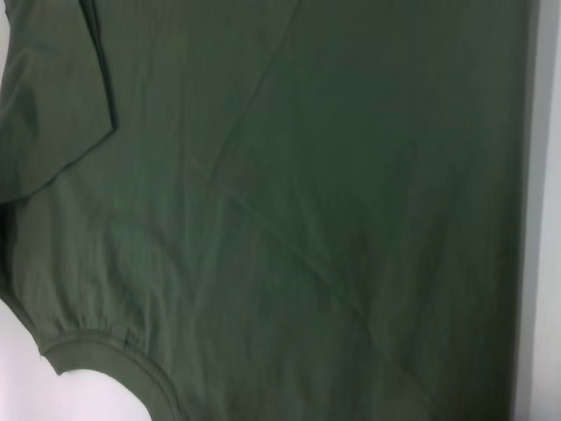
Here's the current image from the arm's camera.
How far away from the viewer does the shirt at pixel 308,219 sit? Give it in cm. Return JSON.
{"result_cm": 25.4}
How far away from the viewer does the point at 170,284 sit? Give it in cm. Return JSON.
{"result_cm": 32.0}
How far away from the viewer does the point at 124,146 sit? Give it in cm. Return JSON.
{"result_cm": 36.4}
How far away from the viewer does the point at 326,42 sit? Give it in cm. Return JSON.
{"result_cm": 25.3}
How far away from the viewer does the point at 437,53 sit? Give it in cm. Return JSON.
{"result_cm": 21.5}
